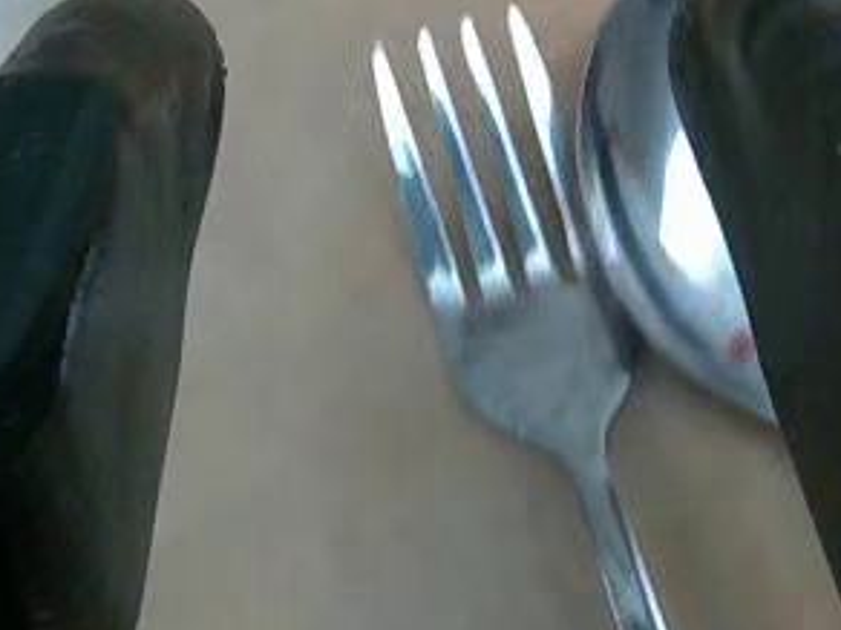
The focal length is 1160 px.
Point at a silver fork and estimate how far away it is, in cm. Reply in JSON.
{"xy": [540, 363], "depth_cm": 13.7}
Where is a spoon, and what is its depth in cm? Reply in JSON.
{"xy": [649, 214], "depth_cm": 14.0}
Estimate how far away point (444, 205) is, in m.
0.150
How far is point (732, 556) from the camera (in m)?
0.123
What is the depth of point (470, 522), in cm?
13.0
